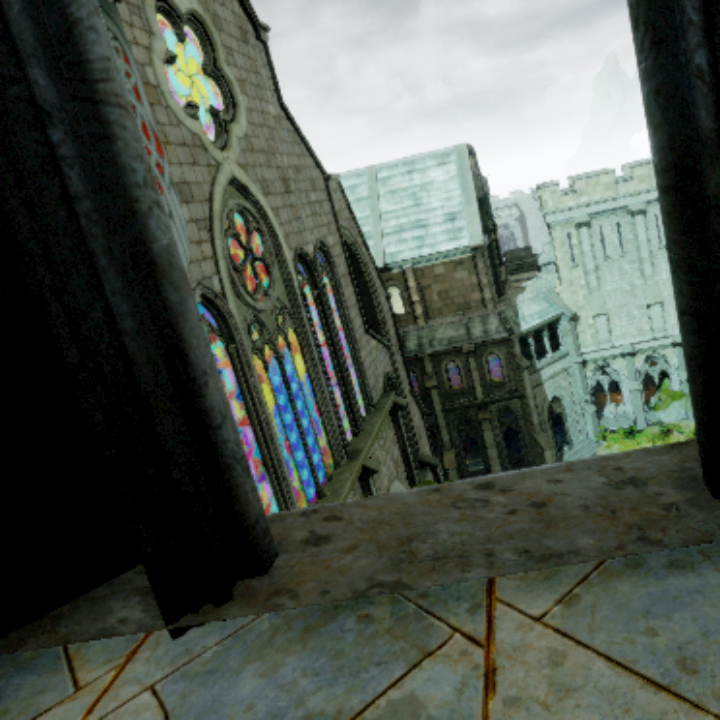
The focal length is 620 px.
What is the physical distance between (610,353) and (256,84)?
27.4m

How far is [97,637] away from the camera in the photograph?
2.34m

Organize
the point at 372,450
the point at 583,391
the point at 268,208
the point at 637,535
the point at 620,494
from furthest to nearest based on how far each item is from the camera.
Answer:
the point at 583,391 → the point at 372,450 → the point at 268,208 → the point at 620,494 → the point at 637,535

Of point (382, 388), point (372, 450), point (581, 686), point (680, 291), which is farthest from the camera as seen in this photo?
point (382, 388)

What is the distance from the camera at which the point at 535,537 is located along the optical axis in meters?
2.05

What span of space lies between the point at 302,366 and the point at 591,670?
18.2 m

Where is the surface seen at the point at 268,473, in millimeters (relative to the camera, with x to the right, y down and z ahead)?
(-2100, 2717, 16056)

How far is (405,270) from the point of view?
3652cm

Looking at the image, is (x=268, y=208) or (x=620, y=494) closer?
(x=620, y=494)

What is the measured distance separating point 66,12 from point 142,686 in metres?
2.03

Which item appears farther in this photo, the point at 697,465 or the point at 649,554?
the point at 697,465

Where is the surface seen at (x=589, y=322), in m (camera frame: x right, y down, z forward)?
(14.64, -2.41, 37.39)

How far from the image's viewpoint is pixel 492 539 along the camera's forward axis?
2.12m

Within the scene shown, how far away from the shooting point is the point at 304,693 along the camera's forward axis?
183cm

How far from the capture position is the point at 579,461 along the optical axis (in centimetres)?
243

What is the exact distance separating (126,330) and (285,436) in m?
15.6

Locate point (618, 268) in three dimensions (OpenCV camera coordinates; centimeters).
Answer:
(1616, -573, 3620)

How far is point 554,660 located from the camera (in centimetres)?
162

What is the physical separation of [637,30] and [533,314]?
36.2 meters

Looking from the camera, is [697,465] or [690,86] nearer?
[690,86]

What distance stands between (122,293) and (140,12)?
1457 cm

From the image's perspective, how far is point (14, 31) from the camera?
6.01 feet

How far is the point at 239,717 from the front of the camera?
1.83 metres
